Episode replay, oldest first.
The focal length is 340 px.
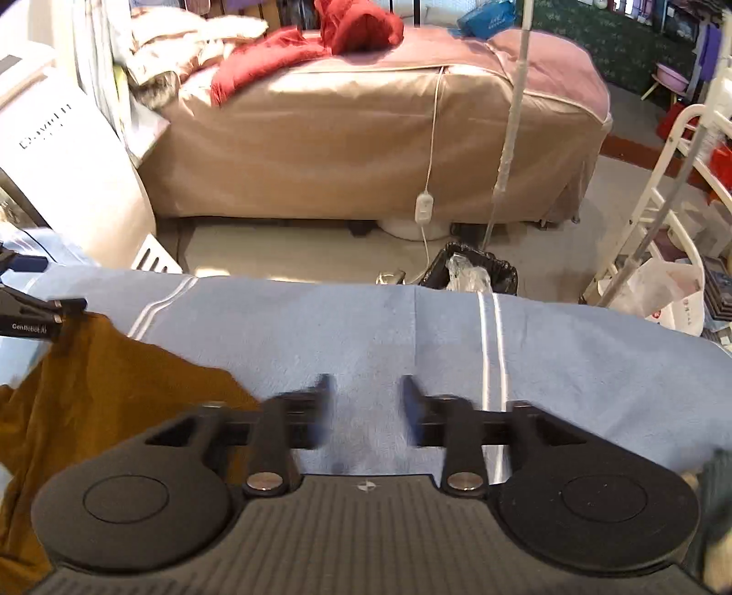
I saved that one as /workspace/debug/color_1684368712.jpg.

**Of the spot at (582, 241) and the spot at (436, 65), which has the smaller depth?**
spot at (436, 65)

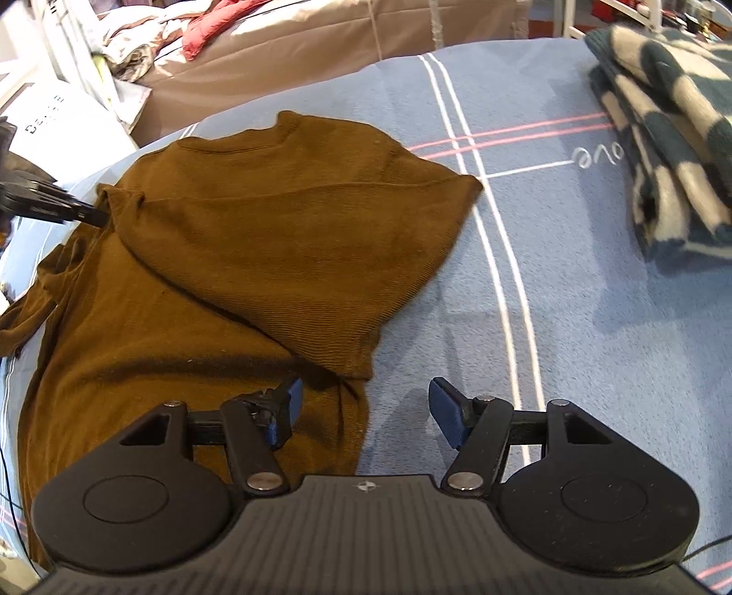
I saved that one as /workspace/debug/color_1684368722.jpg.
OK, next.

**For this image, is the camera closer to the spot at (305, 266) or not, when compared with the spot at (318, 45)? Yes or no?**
yes

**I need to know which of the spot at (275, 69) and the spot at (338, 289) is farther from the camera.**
spot at (275, 69)

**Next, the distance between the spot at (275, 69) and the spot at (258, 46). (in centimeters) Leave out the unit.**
10.1

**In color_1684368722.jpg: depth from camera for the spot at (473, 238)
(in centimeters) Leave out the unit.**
20.6

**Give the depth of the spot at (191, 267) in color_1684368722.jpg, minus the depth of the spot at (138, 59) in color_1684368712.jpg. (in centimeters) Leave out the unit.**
-37.9

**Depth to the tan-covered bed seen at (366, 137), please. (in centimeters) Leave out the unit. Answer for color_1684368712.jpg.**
81.5

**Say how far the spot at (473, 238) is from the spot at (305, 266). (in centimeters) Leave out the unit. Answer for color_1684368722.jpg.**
11.0

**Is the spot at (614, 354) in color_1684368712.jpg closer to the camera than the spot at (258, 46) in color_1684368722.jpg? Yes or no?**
yes

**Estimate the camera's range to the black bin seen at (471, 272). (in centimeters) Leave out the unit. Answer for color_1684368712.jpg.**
73.7

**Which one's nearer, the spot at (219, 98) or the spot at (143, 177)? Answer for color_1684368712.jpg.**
spot at (219, 98)

